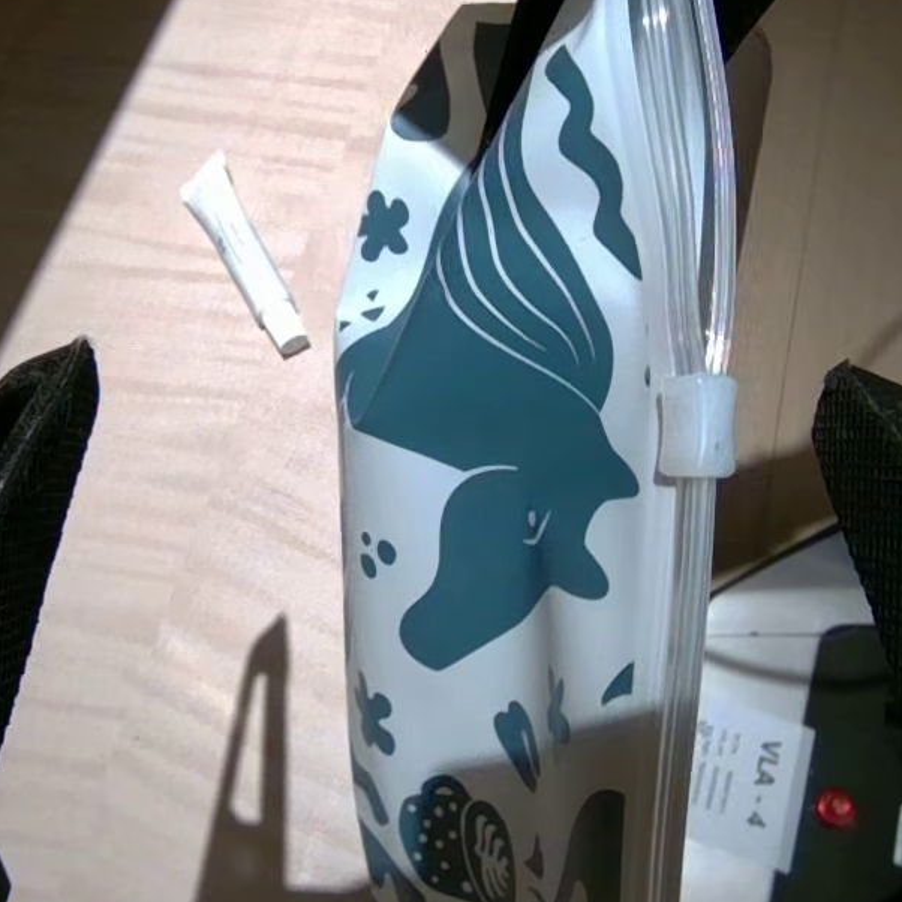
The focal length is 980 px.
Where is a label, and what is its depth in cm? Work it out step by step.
Location: (760, 775)
Opposite edges: (733, 854), (761, 713)
Size in pixels = sqrt((761 - 733)**2 + (854 - 713)**2) = 144 px
Real size ~ 10.2 cm
Depth = focal length * real size / size in pixels = 980 * 10.2 / 144 = 69.4 cm
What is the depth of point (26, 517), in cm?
10.6
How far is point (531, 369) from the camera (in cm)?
13.5
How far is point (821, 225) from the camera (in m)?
1.15
